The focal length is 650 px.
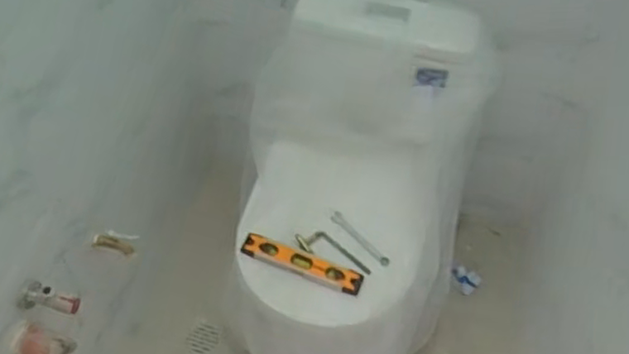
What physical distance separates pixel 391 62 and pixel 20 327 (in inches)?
30.41

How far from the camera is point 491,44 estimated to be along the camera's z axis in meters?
1.20

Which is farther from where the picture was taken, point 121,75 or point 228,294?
point 228,294

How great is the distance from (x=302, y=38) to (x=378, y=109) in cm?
19.5

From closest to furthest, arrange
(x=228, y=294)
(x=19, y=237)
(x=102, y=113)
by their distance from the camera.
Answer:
(x=19, y=237), (x=102, y=113), (x=228, y=294)

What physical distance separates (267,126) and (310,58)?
0.495 feet

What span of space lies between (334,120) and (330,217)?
0.611 ft

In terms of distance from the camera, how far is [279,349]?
4.015 feet

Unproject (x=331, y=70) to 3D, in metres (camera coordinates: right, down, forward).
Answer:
(0.032, -0.200, 1.229)

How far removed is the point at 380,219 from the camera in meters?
1.20

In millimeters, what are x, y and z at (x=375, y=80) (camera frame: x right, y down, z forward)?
(114, -181, 1224)

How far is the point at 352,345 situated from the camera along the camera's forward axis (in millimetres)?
1132

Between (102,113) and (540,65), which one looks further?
(540,65)

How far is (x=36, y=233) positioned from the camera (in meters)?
0.99

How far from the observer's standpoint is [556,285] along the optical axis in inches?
45.87

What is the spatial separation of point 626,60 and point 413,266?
1.618ft

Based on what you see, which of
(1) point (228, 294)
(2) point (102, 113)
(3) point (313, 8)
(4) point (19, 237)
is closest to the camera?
(4) point (19, 237)

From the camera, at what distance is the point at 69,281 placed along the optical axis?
3.624 ft

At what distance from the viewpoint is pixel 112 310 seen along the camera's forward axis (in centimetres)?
127.4

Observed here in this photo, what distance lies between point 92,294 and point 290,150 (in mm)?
451

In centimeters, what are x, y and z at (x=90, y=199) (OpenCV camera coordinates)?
(-38.6, 3.9, 112.5)

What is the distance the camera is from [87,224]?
1.13 metres
